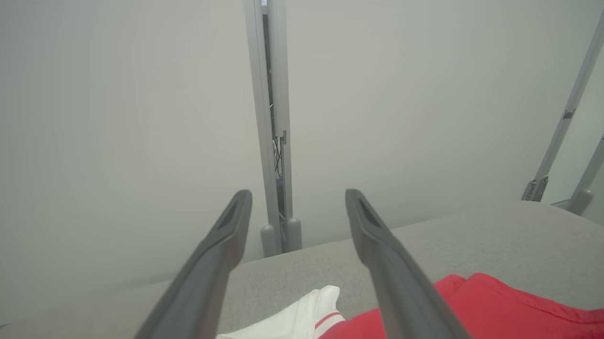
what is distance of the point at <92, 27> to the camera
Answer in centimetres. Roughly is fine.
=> ~37cm
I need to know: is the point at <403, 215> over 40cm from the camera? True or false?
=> true
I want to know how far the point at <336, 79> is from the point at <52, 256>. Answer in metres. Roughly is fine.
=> ~0.75m
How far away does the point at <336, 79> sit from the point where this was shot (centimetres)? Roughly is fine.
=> ~53cm
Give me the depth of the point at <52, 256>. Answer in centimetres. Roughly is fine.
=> ~49cm
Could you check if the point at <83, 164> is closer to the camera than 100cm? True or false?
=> true
